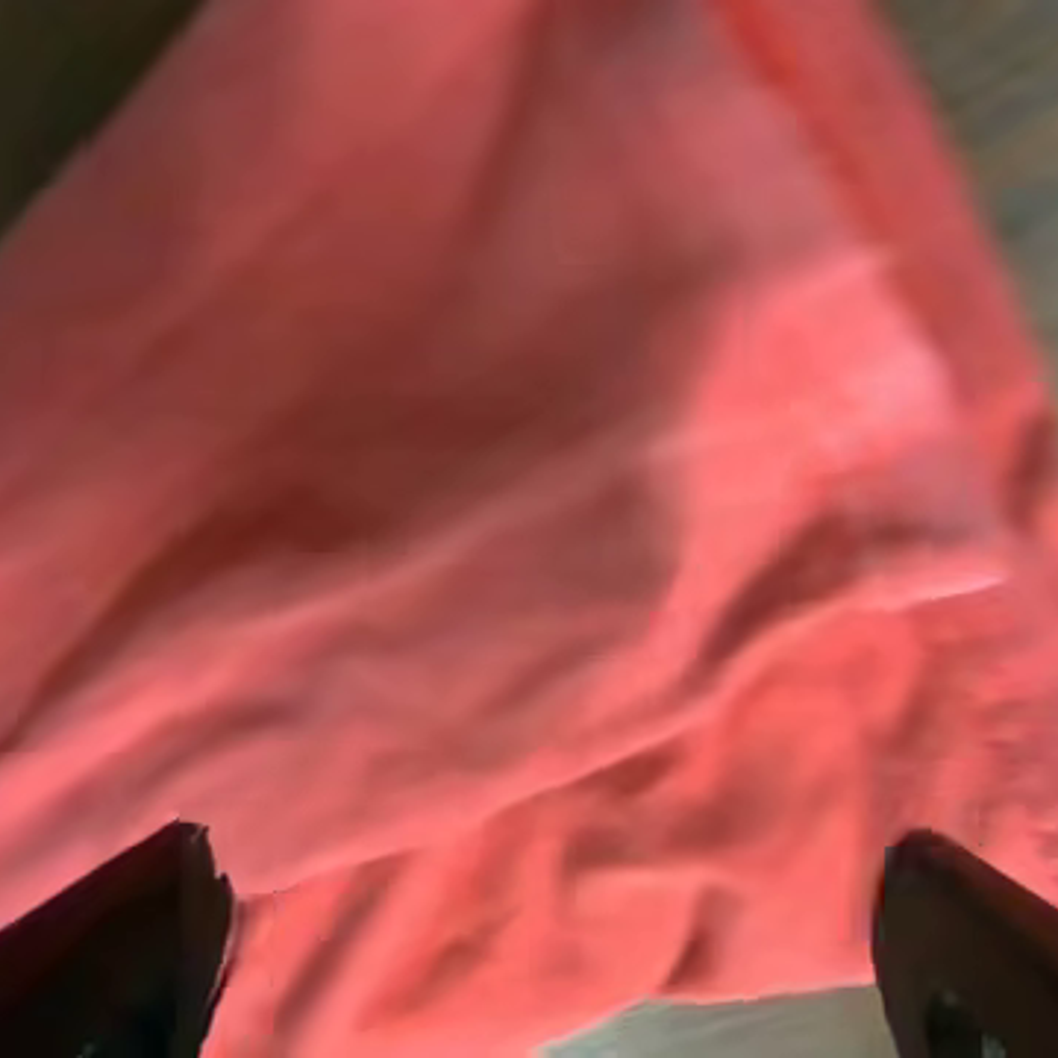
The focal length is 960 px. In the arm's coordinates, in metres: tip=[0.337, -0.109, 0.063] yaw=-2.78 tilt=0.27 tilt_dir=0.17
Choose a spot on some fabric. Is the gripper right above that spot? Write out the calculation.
Fabric: pixel (448, 518)
Going straight down, the gripper lands at: (661, 581)
Gap right in the image ≈ -0.038 m
Gap up in the image ≈ 0.007 m
Image right, in the arm's axes = (cos(yaw), sin(yaw)) = (cos(-2.78), sin(-2.78)) = (-0.935, -0.354)
Image up, in the arm's axes = (-sin(yaw), cos(yaw)) = (0.354, -0.935)
Move = gap right × image right + gap up × image up = -0.038 × (-0.935, -0.354) + 0.007 × (0.354, -0.935) = (0.038, 0.007) m
Target = tip + move = (0.337, -0.109) + (0.038, 0.007) = (0.375, -0.102) m
Length of the move = √(0.038² + 0.007²) = 0.039 m
Lined up (within 0.02 m)? 0.039 ≥ 0.02, so no
